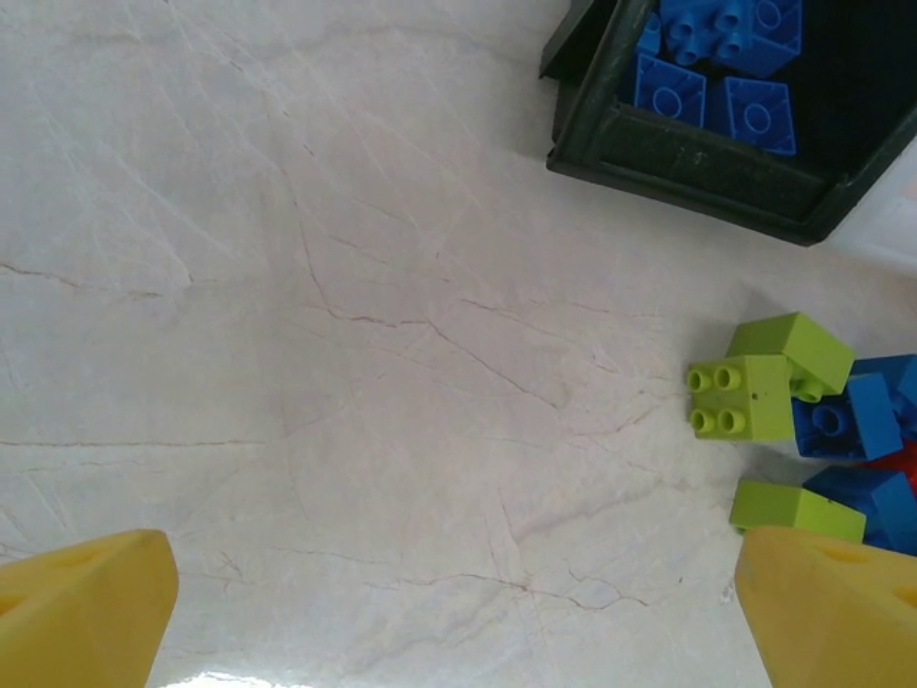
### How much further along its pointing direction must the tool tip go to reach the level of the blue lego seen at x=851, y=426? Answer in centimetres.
Looks like 11.5 cm.

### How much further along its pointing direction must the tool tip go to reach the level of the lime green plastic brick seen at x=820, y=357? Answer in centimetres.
Looks like 12.2 cm.

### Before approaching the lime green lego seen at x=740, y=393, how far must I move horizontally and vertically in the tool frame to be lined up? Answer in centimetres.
In the gripper frame, pointing the fingers straight at the lime green lego seen at x=740, y=393 calls for a shift of 10.7 cm to the right and 3.4 cm down.

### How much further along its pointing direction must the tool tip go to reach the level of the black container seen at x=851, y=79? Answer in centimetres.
Looks like 17.0 cm.

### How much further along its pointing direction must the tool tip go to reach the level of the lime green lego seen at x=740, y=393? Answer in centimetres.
Looks like 11.0 cm.

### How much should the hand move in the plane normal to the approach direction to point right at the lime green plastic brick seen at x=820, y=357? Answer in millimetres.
Move the gripper 142 mm to the right and 26 mm down.

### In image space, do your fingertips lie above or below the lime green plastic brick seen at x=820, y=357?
In the camera image, the fingertips are below the lime green plastic brick seen at x=820, y=357.

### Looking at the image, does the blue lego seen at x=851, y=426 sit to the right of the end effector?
yes

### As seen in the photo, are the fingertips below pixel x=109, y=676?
No.

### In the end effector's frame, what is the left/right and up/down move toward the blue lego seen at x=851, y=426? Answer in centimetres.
The in-plane displacement from the gripper axis to the blue lego seen at x=851, y=426 amounts to 15.8 cm to the right and 5.3 cm down.

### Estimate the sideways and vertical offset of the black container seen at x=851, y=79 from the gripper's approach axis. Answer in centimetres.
Aligning the claw with the black container seen at x=851, y=79 in the gripper's own frame takes 15.5 cm to the right and 7.0 cm up.

